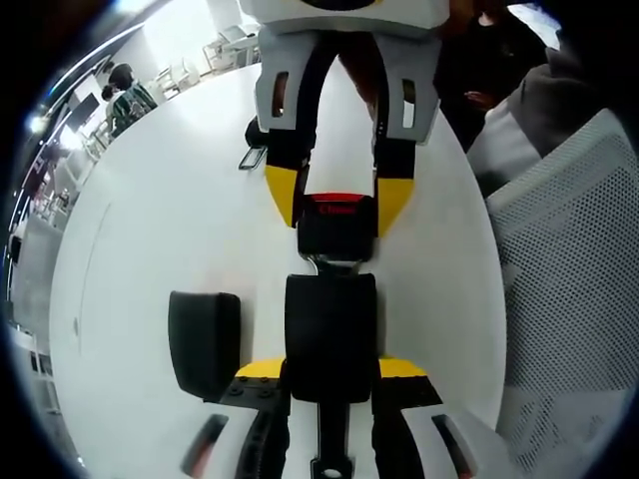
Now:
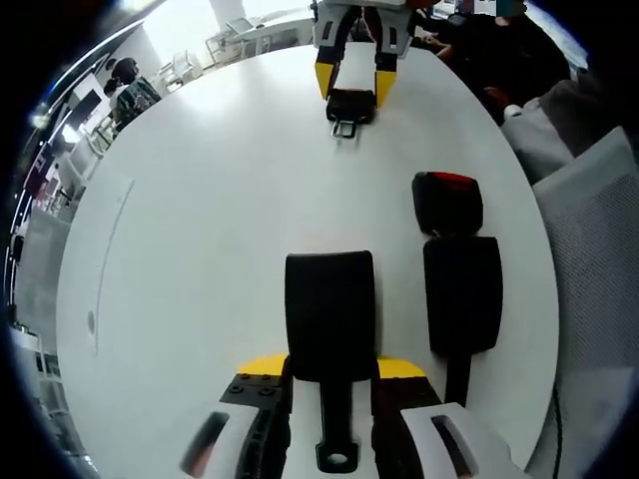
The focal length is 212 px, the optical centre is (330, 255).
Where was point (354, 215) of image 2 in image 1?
[246, 240]
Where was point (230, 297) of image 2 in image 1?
[153, 310]
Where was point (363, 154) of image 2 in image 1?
hidden
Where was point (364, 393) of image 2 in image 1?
hidden
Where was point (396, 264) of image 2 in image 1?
[275, 293]
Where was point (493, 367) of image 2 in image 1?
hidden
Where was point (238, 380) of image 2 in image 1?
on the gripper
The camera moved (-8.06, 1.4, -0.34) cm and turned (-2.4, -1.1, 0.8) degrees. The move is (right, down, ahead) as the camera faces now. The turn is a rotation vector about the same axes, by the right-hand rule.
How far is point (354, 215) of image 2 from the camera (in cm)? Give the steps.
Same point in image 1: (246, 240)
Lens distortion: small
With the camera's turn undone = (246, 240) rotated by (2.4, 1.1, -0.8) degrees = (250, 232)
Parallax in x = 250 - 354 = -104 px
Pixels from centre = 250 - 330 = -80 px
Depth = (focal length × move right - pixels from centre × move ahead) / parallax = (212 × (-8.06) - (-80) × (-0.34)) / (-104) = (-1708.72 - 27.2) / (-104) = -1735.92 / (-104) = 16.7 cm
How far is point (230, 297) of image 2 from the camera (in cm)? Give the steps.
Same point in image 1: (153, 310)
Lens distortion: too large to triangulate
Estimated depth ≈ 14.7 cm
